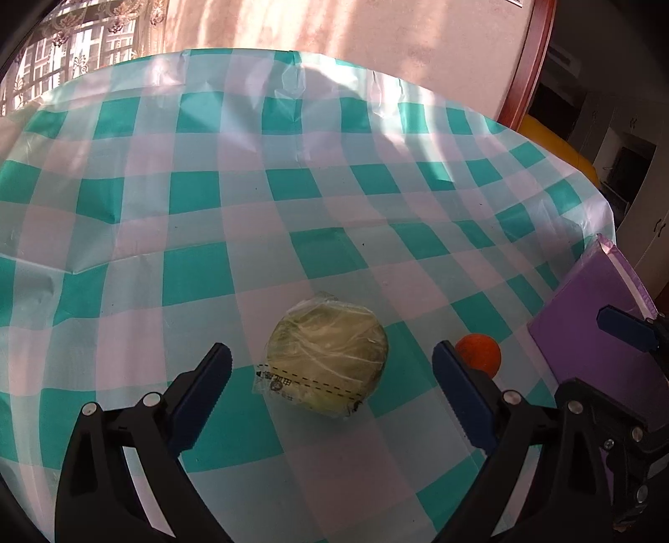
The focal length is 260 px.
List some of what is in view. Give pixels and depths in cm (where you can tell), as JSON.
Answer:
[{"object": "checked tablecloth", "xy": [250, 200], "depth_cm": 25.1}, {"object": "purple box", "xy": [593, 309]}, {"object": "clear bag", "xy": [328, 368]}, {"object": "little orange", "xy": [479, 355], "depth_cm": 13.9}]

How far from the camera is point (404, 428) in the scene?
13.1 cm

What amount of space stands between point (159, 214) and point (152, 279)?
0.09 meters

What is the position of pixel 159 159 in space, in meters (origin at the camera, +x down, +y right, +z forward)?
(-0.127, -0.192, 0.217)

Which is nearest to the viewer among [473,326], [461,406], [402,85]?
[461,406]

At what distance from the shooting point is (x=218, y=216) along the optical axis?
22.7cm

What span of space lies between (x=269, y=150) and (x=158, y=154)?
0.459 feet

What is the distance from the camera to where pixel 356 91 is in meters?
0.31

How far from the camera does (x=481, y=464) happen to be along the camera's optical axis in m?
0.12

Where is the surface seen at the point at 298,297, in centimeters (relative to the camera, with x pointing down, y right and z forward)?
(1.6, -2.5, 18.5)

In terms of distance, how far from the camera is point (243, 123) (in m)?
0.27

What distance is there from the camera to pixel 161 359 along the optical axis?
0.13 m

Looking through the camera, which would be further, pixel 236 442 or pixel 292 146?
pixel 292 146

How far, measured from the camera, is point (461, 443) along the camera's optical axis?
4.97 inches

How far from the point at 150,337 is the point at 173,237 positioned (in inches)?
3.94

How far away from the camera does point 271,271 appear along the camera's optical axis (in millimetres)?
196

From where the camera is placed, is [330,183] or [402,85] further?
[402,85]

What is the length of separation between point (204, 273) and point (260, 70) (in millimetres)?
266
